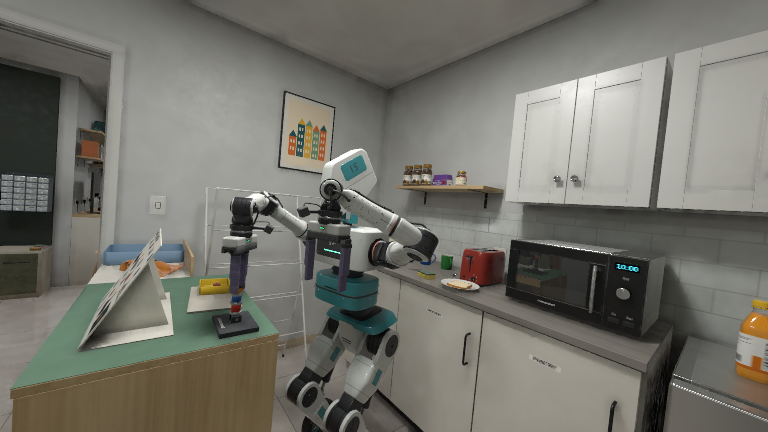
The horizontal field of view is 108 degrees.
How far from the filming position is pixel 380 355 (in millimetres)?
1208

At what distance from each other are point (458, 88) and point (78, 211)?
4.76 m

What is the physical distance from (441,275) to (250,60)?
2012mm

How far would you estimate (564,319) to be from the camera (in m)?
1.13

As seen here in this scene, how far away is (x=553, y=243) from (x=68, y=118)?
4958mm

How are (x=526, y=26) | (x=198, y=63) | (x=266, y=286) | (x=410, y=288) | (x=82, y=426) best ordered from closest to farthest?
(x=82, y=426) < (x=410, y=288) < (x=526, y=26) < (x=198, y=63) < (x=266, y=286)

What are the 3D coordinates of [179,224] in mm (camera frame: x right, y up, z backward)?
(-1345, -56, -1839)

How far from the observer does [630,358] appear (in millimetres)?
851

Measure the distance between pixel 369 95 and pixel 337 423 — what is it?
2.53 m

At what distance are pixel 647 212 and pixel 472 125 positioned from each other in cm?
113.4

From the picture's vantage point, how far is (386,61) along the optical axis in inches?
89.73

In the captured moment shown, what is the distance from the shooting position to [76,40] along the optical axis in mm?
1488

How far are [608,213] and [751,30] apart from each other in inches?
32.47

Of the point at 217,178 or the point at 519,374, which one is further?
the point at 217,178

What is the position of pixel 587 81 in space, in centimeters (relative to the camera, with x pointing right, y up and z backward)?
(94.5, 62.4, -129.9)

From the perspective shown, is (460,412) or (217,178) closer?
(460,412)

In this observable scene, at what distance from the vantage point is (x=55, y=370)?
62.2 centimetres

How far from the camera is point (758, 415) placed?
683 mm

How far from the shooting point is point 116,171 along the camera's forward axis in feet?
5.32

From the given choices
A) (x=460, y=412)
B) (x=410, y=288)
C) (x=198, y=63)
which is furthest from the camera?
(x=198, y=63)

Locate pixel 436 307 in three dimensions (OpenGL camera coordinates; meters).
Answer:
(0.274, -0.477, -1.459)

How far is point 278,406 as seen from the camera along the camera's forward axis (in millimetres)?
1704
